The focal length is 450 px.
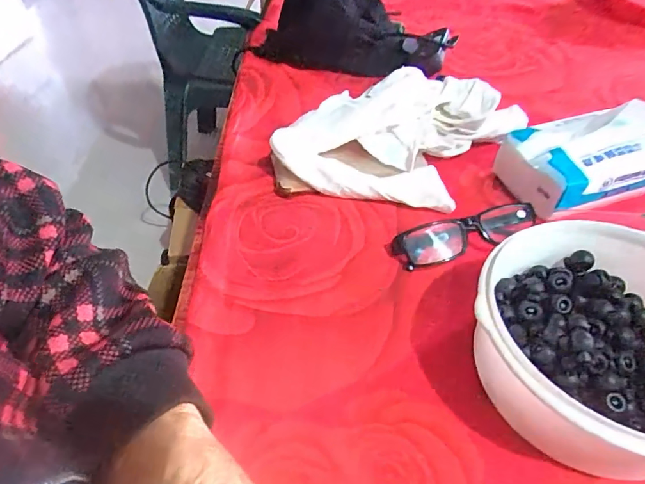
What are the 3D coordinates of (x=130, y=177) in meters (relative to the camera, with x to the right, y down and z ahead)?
(-0.577, -0.194, 1.355)

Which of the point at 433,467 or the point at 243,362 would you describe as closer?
the point at 433,467

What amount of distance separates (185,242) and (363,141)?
52.5 cm

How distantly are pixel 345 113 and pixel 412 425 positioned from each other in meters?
0.320

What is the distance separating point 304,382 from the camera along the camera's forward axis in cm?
31.4

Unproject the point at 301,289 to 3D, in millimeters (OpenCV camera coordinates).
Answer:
(-17, 39, 368)

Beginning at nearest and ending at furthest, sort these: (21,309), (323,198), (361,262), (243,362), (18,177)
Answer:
1. (21,309)
2. (18,177)
3. (243,362)
4. (361,262)
5. (323,198)

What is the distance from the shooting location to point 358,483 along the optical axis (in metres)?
0.273

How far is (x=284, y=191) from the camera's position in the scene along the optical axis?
461mm

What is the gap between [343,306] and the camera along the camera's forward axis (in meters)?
0.362

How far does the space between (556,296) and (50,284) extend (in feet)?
1.080

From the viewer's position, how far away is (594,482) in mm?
271

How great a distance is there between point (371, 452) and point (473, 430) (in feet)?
0.230

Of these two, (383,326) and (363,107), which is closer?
(383,326)

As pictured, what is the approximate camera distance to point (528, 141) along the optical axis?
0.445 meters

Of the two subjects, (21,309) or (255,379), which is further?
(255,379)

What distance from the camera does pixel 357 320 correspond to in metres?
0.354

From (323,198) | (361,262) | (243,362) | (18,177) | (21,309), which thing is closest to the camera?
(21,309)

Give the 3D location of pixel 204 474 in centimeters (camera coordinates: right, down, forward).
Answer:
(-4.9, 9.6, 18.7)

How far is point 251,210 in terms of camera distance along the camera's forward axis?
433 millimetres

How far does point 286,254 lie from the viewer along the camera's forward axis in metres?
0.393

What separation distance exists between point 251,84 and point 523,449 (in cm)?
53.4

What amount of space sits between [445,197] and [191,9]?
2.204 feet
